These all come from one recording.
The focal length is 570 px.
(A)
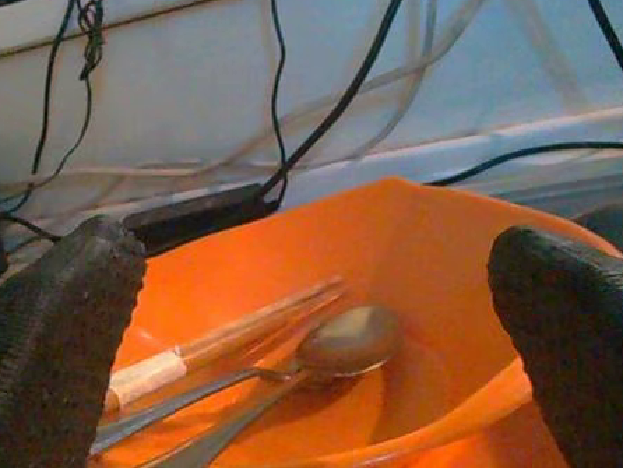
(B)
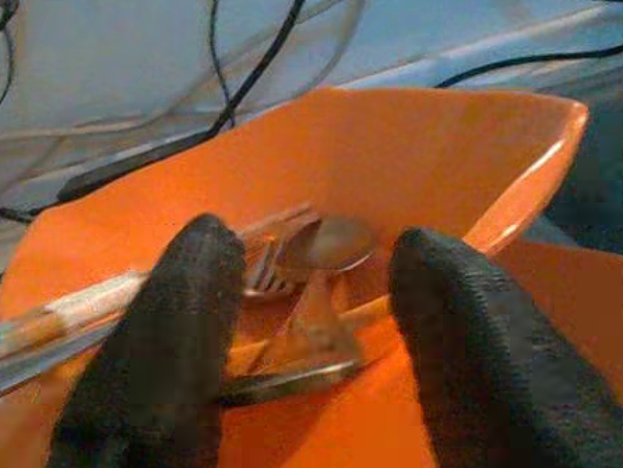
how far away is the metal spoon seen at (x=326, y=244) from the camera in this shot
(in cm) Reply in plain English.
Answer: I'd estimate 24.4 cm.
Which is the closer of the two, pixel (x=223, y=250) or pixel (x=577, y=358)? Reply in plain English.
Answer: Going with pixel (x=577, y=358).
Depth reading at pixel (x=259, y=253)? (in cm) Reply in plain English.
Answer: About 24.6 cm from the camera.
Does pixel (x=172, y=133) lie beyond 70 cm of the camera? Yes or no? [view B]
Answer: No
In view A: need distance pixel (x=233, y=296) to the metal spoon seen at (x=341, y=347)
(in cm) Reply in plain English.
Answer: roughly 7.1 cm
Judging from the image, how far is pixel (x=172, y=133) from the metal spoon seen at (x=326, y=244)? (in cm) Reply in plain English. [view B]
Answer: Roughly 28.8 cm.
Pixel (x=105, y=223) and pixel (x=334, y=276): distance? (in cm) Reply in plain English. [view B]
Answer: roughly 11.1 cm
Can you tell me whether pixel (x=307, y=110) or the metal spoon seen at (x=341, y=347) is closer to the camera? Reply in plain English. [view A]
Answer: The metal spoon seen at (x=341, y=347).
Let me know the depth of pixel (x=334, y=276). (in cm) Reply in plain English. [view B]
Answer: About 23.1 cm.
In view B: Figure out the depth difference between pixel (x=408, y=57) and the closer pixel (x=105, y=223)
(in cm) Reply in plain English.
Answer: 21.8 cm farther.
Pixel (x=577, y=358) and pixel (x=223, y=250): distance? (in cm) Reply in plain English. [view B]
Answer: Straight line: 5.4 cm.
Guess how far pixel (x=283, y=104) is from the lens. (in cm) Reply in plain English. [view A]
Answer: 48.8 cm from the camera.
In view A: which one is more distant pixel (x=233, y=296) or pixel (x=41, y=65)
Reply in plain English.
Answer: It would be pixel (x=41, y=65).
